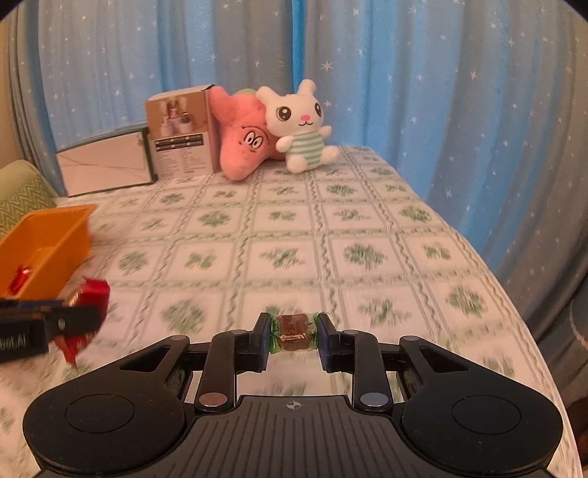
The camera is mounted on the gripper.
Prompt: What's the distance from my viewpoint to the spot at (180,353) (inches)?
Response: It's 3.1 in away.

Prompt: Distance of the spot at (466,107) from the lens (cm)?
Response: Somewhere near 56.3 cm.

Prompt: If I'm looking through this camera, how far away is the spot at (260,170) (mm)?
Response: Roughly 543 mm from the viewpoint.

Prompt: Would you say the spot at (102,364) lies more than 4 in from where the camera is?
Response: yes

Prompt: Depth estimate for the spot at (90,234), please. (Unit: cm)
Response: 37.7 cm, roughly.

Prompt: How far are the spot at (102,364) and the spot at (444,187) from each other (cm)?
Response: Looks like 89.5 cm.

